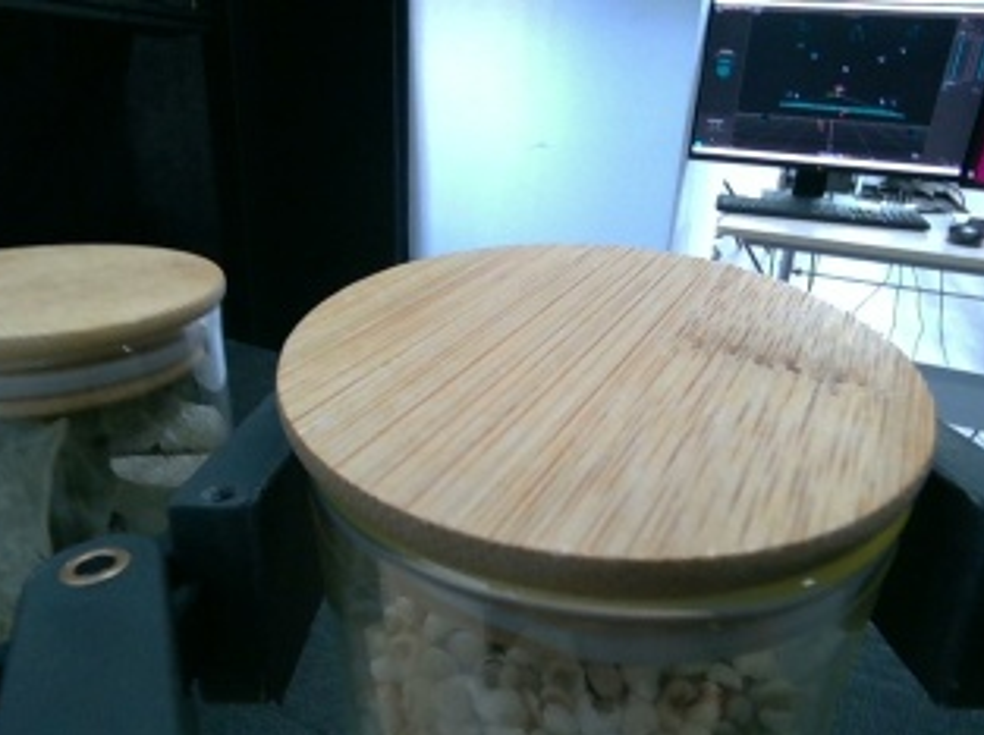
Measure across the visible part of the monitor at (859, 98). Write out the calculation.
Real size ≈ 61.8 cm
Edges: (694, 93), (983, 103)
Size in pixels = √((983 - 694)² + (103 - 93)²) = 289 px
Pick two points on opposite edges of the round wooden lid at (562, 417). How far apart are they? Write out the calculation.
Real size ≈ 6.3 cm
Edges: (282, 394), (931, 448)
Size in pixels = √((931 - 282)² + (448 - 394)²) = 651 px
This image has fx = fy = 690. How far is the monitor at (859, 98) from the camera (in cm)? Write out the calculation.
Distance = focal length × real size / size in pixels = 690 × 61.8 / 289 = 147.6 cm
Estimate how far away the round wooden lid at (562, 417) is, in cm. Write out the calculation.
Distance = focal length × real size / size in pixels = 690 × 6.3 / 651 = 6.7 cm
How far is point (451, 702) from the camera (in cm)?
6.2
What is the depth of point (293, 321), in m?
1.659
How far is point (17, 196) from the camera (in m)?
1.187
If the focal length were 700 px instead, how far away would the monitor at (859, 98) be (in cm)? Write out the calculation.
Distance = focal length × real size / size in pixels = 700 × 61.8 / 289 = 149.7 cm
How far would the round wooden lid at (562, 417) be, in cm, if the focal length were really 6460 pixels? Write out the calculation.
Distance = focal length × real size / size in pixels = 6460 × 6.3 / 651 = 62.5 cm
